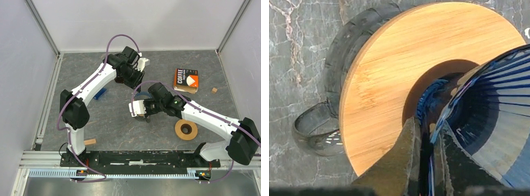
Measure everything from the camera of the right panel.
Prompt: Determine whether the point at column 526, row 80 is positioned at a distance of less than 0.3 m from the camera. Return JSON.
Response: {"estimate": true}

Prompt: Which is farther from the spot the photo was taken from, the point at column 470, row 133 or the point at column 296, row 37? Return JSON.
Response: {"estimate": "point at column 296, row 37"}

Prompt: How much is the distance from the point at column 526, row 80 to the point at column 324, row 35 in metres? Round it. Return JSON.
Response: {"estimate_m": 0.16}

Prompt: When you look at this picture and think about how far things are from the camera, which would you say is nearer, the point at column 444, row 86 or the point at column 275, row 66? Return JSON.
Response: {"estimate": "point at column 444, row 86"}

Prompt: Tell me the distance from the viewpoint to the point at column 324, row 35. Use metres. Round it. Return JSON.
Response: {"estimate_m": 0.26}

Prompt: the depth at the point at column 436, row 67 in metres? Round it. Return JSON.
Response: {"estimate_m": 0.17}

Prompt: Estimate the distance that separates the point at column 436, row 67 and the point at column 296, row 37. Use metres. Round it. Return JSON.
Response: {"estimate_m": 0.13}

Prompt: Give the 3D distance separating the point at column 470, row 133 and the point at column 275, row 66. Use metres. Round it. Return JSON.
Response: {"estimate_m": 0.15}

